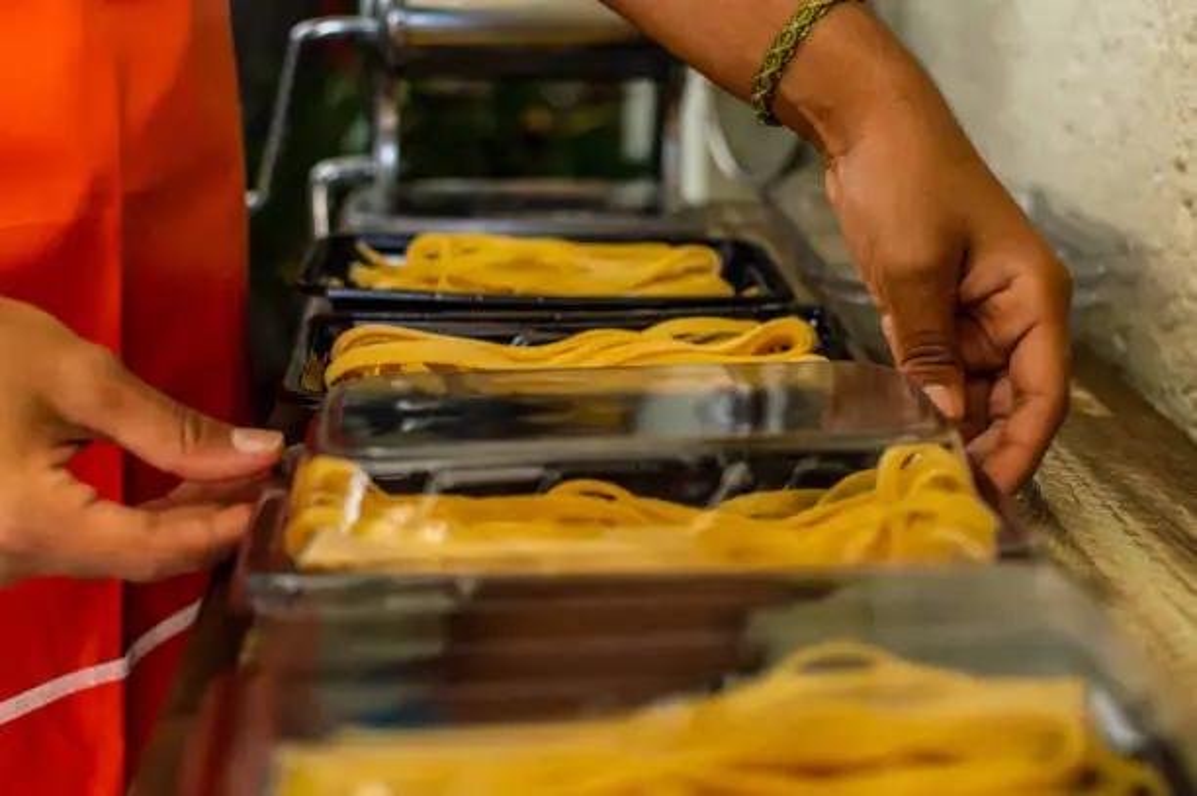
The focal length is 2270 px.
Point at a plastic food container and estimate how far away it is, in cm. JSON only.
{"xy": [581, 452], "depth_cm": 60.3}
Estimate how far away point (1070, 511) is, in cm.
70.2
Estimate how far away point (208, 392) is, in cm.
79.2
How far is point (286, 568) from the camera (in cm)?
54.2
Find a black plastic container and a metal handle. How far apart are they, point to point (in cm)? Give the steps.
Black plastic container: pixel (503, 331), depth ≈ 79.2 cm
Metal handle: pixel (288, 88), depth ≈ 124.5 cm
Difference in the image plane ≈ 20.1 cm
Depth difference = 124.5 - 79.2 = 45.3 cm
Distance = √(difference in the image plane² + depth difference²) = √(20.1² + 45.3²) = 49.6 cm
